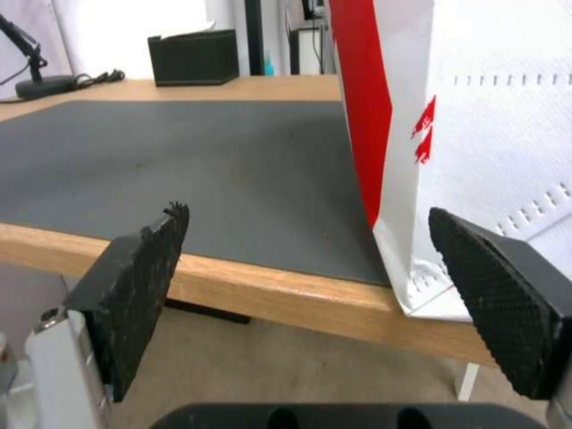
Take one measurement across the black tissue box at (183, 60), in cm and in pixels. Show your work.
Physical size ≈ 22.9 cm
Opposite edges: (152, 64), (237, 55)
Size in pixels = √((237 - 152)² + (64 - 55)²) = 85 px
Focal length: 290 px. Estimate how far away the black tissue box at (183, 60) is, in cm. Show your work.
Depth = focal length × physical size / size in pixels = 290 × 22.9 / 85 = 78.1 cm
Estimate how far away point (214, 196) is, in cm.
31.5
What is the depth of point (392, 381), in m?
1.015
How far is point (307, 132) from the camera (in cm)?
43.5
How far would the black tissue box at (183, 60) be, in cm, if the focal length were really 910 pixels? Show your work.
Depth = focal length × physical size / size in pixels = 910 × 22.9 / 85 = 245.2 cm
